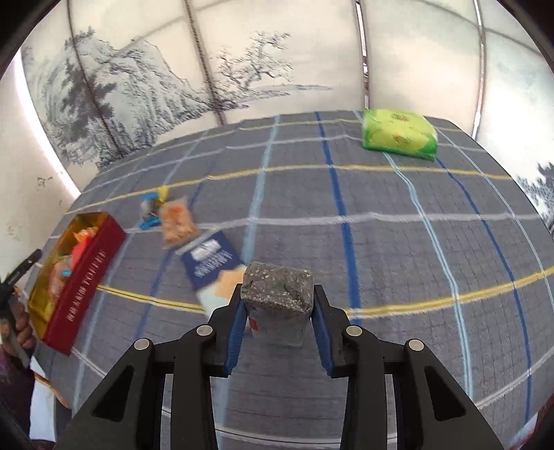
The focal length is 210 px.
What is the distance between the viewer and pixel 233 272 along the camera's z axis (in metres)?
0.190

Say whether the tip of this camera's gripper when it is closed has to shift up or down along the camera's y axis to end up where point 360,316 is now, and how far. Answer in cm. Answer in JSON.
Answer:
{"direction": "down", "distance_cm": 3.1}

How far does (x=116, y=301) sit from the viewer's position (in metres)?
0.204

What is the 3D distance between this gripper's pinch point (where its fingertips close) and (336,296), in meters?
0.069

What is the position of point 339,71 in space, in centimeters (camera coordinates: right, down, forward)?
(18.5, -49.2, 48.2)

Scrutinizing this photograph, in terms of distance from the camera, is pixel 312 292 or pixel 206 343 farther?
pixel 312 292

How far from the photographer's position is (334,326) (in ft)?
0.255

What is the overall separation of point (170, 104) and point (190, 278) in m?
0.710

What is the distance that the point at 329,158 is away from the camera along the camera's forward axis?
0.322 metres

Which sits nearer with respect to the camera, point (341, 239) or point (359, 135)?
point (341, 239)

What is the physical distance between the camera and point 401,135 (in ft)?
0.917

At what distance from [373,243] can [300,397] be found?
0.158m

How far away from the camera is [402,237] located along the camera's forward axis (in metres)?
0.200

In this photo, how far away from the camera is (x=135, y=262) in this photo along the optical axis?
0.243 metres

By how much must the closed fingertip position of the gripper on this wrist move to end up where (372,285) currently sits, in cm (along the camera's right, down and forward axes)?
(8.3, 0.9, 4.4)

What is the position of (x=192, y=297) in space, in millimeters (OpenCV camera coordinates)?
(-86, 63, 196)

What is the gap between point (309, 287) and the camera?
0.341 feet

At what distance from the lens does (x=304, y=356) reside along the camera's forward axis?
145 mm

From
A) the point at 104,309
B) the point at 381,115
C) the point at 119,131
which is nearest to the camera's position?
the point at 104,309

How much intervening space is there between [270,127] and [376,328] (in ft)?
1.511

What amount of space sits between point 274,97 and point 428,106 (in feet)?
1.727

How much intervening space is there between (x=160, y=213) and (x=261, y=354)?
0.770ft

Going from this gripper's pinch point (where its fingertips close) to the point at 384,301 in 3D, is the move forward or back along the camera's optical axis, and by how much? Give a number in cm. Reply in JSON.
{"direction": "forward", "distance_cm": 3.2}

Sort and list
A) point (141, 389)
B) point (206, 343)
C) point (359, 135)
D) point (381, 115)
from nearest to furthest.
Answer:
point (141, 389) → point (206, 343) → point (381, 115) → point (359, 135)

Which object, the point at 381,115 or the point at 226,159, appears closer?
the point at 381,115

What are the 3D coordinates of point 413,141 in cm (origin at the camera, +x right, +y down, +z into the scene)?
(22.3, -15.4, 27.4)

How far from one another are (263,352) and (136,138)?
90.6cm
